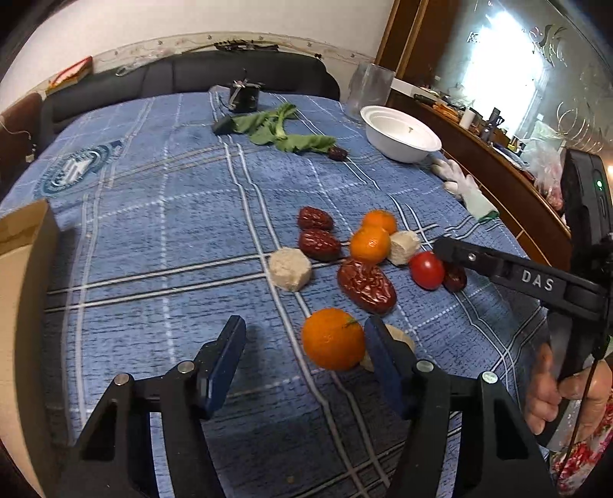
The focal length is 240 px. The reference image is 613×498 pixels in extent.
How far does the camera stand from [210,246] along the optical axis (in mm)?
161

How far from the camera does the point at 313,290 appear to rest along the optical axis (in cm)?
15.8

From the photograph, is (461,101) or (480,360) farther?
(461,101)

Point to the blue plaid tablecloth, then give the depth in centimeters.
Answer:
[161,215], 16.6 centimeters

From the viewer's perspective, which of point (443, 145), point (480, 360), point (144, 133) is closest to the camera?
point (480, 360)

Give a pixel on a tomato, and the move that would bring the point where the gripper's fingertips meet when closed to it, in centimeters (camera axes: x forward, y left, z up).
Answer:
(426, 269), offset (3.7, -9.5, 2.5)

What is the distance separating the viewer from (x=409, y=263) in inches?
7.20

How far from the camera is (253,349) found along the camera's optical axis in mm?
122

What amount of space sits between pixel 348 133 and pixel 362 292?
1.094 feet

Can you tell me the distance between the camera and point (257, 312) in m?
0.14

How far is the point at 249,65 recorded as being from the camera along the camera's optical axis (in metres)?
0.86

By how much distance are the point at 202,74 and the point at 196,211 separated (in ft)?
3.69

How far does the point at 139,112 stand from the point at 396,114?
514 mm

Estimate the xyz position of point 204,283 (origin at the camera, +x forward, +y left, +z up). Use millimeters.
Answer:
(142, 65, -16)

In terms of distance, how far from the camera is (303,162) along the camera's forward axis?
238 millimetres

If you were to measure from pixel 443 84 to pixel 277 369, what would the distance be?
132.5 cm

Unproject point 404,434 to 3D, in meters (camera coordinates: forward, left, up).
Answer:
(0.097, -0.056, -0.100)

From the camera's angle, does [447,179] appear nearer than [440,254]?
No

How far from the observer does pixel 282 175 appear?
0.23m

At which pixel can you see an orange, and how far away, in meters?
[332, 339], 0.105 meters

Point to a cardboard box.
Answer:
(19, 291)
